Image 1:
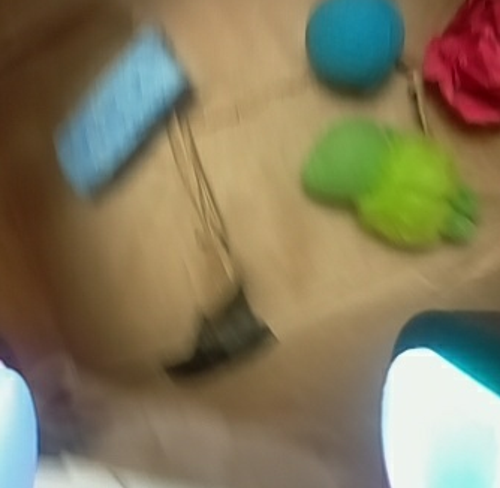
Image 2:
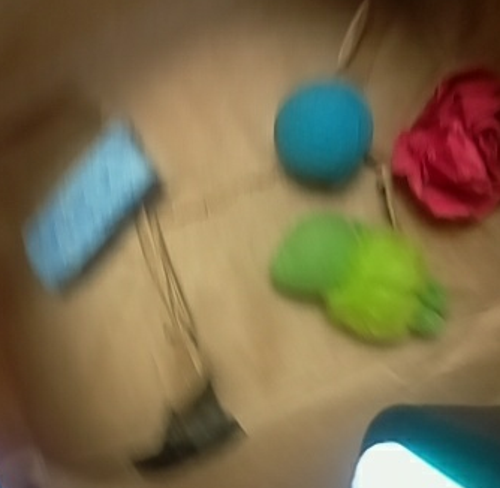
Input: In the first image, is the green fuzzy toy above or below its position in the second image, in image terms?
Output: above
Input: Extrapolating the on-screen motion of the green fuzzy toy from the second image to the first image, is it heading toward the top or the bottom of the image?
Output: the top
